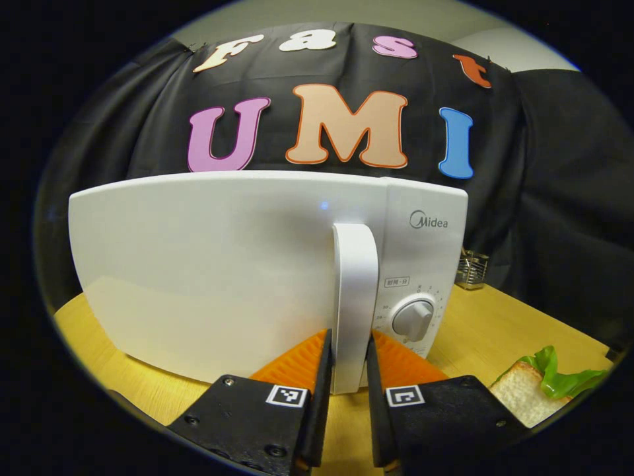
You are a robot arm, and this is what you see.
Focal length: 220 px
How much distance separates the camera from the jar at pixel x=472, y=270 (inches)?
17.3 in, roughly.
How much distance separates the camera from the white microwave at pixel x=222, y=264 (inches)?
5.0 in, roughly.
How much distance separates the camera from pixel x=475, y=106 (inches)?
18.1 in, roughly.
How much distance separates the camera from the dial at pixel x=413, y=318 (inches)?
5.4 in, roughly.
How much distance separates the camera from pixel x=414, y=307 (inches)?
5.3 in, roughly.
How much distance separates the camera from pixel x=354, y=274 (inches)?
4.1 in, roughly.
